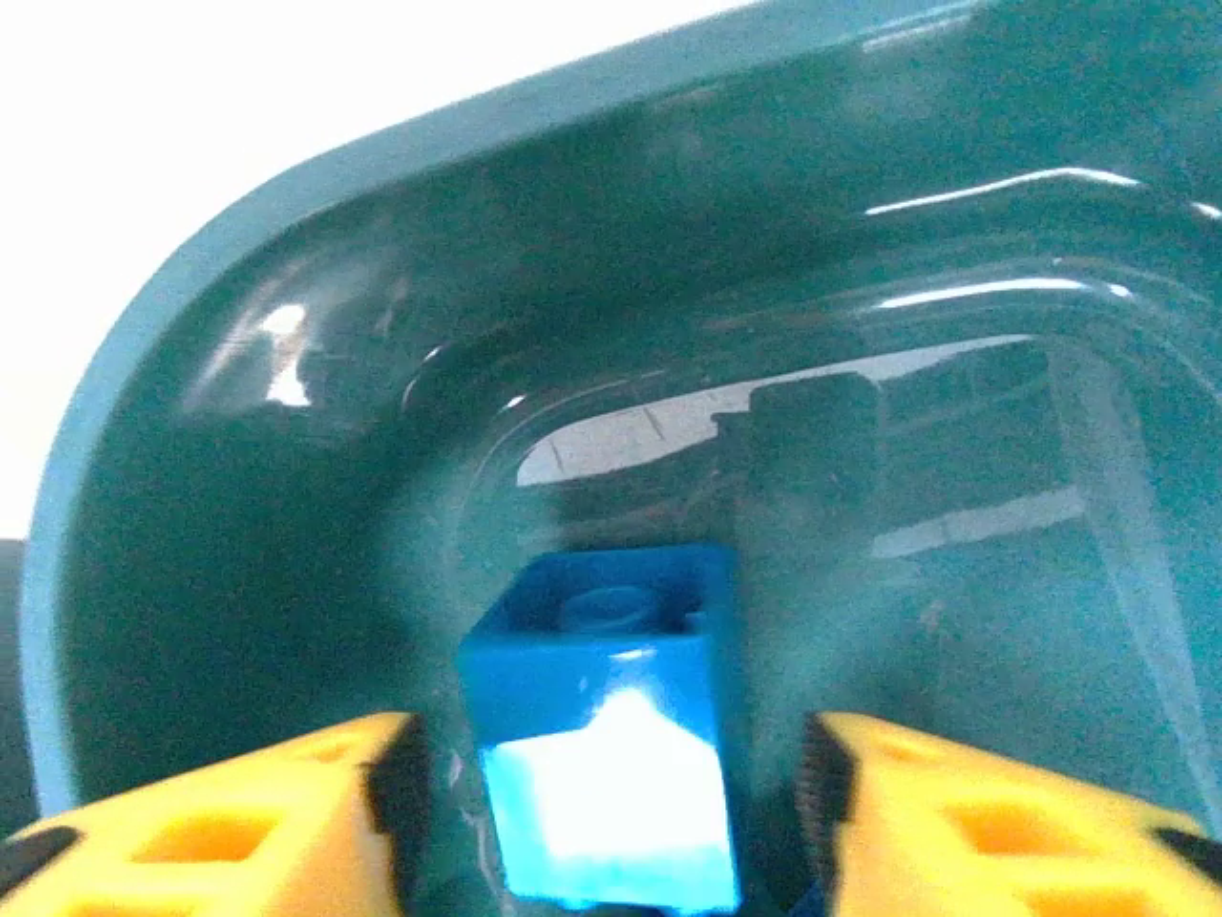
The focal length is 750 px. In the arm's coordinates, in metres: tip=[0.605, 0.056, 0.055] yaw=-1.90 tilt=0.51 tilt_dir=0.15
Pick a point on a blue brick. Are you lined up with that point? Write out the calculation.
Blue brick: at (611, 726)
Going straight down, the gripper lands at: (618, 747)
Gap right in the picture ≈ -0.001 m
Gap up in the picture ≈ 0.003 m
Picture right, in the arm's axes = (cos(yaw), sin(yaw)) = (cos(-1.90), sin(-1.90)) = (-0.323, -0.946)
Picture up, in the arm's axes = (-sin(yaw), cos(yaw)) = (0.946, -0.323)
Move = gap right × picture right + gap up × picture up = -0.001 × (-0.323, -0.946) + 0.003 × (0.946, -0.323) = (0.003, 0.000) m
New position = tip + move = (0.605, 0.056) + (0.003, 0.000) = (0.608, 0.056) m
Distance to move = √(0.003² + 0.000²) = 0.003 m
Lined up (within 0.02 m)? 0.003 < 0.02, so yes
